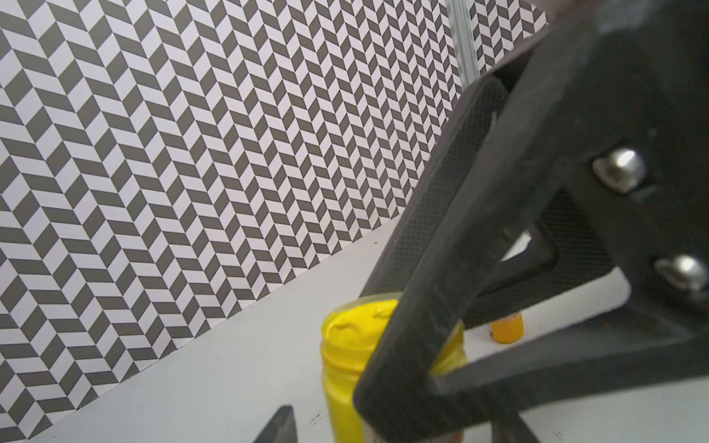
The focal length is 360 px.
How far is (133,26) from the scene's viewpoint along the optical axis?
1.529ft

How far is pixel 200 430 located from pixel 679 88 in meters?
0.41

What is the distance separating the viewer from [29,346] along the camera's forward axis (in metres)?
0.47

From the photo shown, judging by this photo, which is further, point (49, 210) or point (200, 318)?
point (200, 318)

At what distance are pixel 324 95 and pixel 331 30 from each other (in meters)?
0.10

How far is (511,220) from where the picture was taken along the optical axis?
0.06m

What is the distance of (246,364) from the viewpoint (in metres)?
0.43

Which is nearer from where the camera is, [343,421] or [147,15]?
[343,421]

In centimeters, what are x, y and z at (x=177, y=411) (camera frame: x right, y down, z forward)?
(-18.2, 18.4, 39.6)

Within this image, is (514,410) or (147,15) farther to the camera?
(147,15)

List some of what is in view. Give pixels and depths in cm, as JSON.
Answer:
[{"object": "jar", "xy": [347, 397], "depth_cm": 8.7}]

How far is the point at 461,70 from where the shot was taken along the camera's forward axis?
80.1 centimetres

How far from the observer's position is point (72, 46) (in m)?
0.44

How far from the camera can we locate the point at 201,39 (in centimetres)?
51.0

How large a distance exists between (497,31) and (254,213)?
0.60 metres

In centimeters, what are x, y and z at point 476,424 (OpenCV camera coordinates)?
(2.6, 4.0, 7.7)

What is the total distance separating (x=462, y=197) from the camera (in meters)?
0.07

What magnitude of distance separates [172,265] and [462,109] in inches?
20.82
